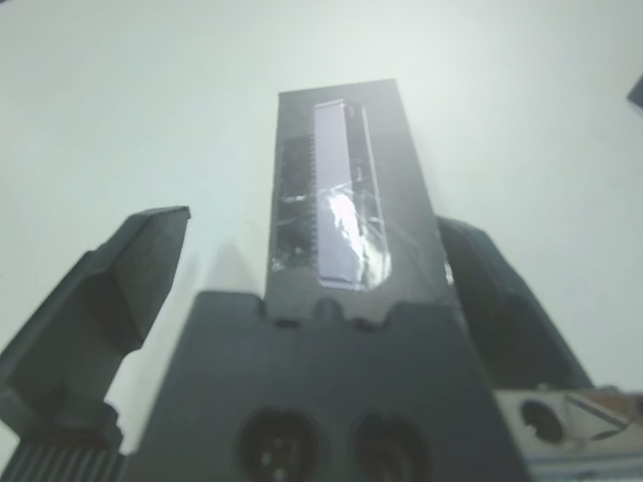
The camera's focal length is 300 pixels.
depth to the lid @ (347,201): 98 mm
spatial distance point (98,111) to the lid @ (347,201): 198 mm
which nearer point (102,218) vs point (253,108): point (102,218)
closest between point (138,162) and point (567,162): point (567,162)
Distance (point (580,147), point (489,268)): 109 mm
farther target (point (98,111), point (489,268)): point (98,111)
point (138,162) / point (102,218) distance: 39 mm
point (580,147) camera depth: 132 mm
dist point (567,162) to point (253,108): 162 mm
